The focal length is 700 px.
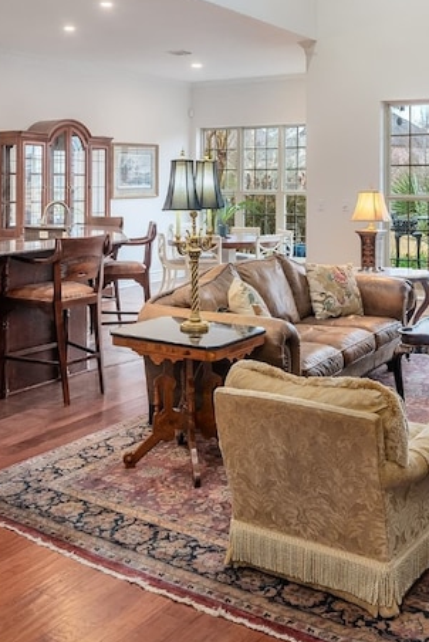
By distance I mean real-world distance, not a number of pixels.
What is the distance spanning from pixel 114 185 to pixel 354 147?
3628 millimetres

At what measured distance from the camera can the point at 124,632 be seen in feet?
8.33

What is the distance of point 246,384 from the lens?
2603mm

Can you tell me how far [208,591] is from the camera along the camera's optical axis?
2.73m

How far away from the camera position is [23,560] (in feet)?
9.83

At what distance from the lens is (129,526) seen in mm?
3217

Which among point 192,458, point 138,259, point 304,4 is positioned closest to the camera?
point 192,458

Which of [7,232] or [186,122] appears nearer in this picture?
[7,232]

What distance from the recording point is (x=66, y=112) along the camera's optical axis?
887cm

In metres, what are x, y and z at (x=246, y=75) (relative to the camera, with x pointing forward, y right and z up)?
(9.99, 0.46, 3.63)

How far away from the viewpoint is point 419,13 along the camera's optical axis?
266 inches

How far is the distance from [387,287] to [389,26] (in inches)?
129

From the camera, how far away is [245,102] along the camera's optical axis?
10330 mm

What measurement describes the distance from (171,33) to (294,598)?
5.92m

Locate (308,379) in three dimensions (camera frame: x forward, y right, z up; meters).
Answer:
(2.51, 0.33, -0.19)

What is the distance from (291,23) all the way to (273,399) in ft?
18.4

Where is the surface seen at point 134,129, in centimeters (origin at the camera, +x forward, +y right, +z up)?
(992, -115, 275)

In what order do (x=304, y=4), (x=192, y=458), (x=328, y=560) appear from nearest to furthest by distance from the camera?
(x=328, y=560)
(x=192, y=458)
(x=304, y=4)

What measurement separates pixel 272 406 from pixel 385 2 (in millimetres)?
5964

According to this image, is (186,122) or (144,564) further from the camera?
(186,122)

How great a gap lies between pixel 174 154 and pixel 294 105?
2067 millimetres

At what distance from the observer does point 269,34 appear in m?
7.08
